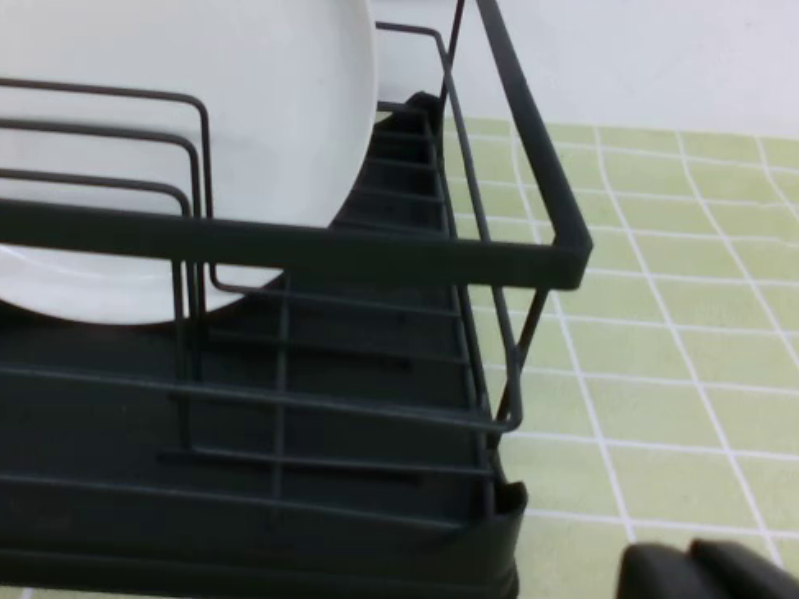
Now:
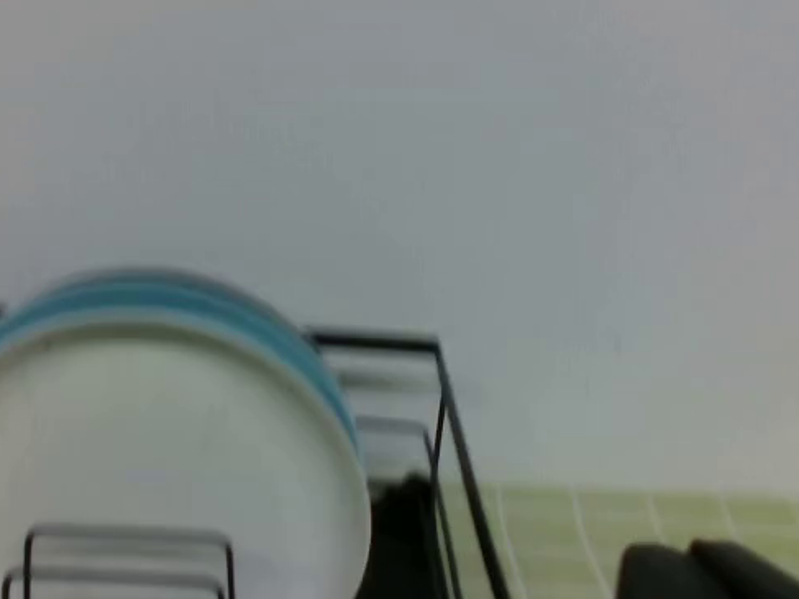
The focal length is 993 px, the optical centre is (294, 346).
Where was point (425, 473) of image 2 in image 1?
[435, 91]
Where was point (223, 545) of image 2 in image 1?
[197, 106]
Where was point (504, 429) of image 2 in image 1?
[526, 46]
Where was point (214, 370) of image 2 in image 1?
out of view
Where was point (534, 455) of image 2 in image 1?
[556, 81]
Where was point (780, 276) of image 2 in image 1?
out of view
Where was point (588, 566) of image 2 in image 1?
[607, 197]
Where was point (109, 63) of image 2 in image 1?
out of view
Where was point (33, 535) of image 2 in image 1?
out of view
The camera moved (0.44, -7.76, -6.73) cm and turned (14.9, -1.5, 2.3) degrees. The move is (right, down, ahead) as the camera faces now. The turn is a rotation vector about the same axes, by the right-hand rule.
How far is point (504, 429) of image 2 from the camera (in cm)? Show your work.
In image 1: (526, 46)
Lens distortion: small
With the camera's turn undone = (526, 46) rotated by (-14.9, 1.5, -2.3) degrees = (536, 303)
Disparity in y = 303 − 429 = -126 px
Pixels from centre = 303 − 346 = -43 px
Depth = (focal length × move down − pixels from centre × move ahead) ÷ disparity = (993 × (-7.76) − (-43) × (-6.73)) ÷ (-126) = (-7705.68 − 289.39) ÷ (-126) = -7995.07 ÷ (-126) = 63.5 cm
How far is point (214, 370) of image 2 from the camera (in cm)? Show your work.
In image 1: out of view, so can't triangulate
Depth by eye ≈ 40.3 cm
